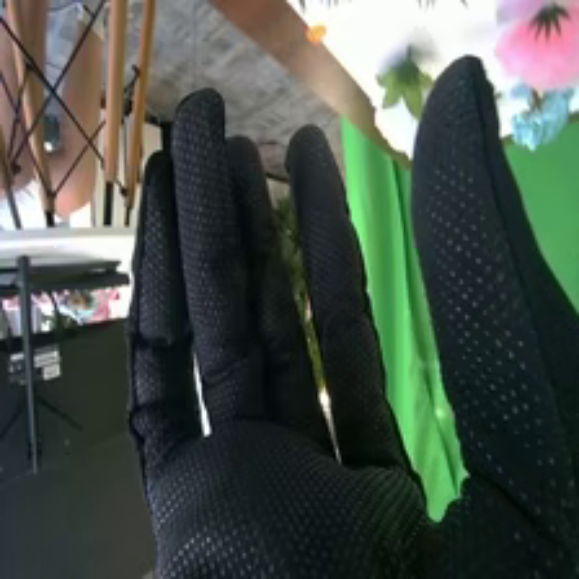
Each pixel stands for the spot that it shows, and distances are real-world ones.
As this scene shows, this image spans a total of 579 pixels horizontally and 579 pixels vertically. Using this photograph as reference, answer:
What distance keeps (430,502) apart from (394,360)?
38.3cm

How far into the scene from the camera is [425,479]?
51.51 inches

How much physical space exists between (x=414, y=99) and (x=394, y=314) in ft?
4.148

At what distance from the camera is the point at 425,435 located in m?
1.300

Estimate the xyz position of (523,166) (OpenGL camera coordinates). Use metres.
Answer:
(0.839, 0.247, -1.050)

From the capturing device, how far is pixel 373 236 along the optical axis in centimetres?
141.9

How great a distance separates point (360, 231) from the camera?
1452 millimetres

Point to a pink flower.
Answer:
(541, 50)

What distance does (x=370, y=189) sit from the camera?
1.401 metres

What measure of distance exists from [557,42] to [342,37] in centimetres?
12.8

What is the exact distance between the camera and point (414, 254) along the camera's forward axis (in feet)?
4.399

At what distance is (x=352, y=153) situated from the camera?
1439mm

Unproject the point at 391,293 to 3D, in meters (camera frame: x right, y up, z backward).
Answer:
(0.478, -0.016, -1.405)

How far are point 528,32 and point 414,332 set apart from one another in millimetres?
1216

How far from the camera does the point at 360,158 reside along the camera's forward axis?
1.409 meters
